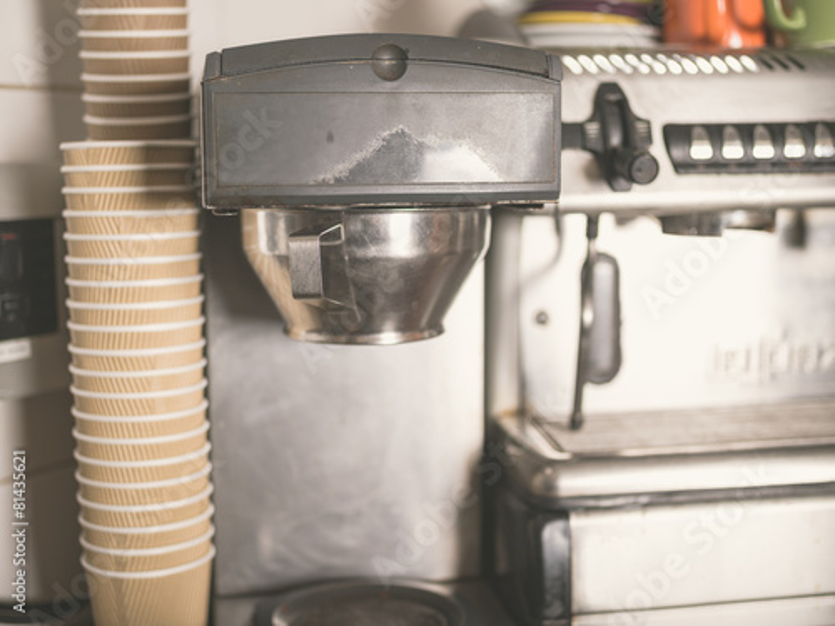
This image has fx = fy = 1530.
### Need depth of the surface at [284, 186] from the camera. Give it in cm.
Roughly 86.2 cm from the viewpoint.

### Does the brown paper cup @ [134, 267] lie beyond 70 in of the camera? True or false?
false

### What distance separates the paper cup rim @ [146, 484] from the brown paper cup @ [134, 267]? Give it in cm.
Straight line: 14.1 cm.

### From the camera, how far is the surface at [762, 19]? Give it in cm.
Close to 110.7 cm.

